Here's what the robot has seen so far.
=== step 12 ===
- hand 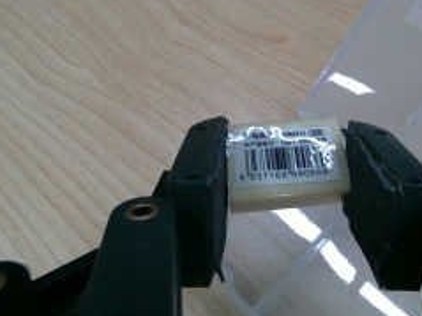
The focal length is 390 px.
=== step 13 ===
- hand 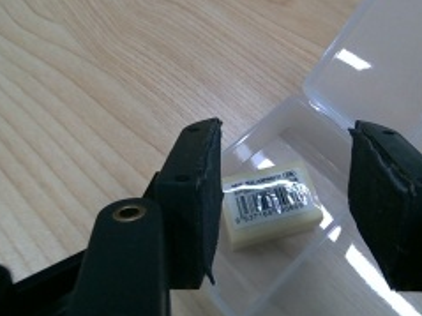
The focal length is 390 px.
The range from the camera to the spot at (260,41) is 18.0cm.
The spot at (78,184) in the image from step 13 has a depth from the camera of 15.0cm.
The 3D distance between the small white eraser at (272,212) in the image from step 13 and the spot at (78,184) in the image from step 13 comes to 7.3cm.
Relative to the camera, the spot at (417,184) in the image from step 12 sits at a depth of 6.9cm.
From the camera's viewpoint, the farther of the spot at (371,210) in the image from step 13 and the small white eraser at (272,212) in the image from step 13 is the small white eraser at (272,212) in the image from step 13.
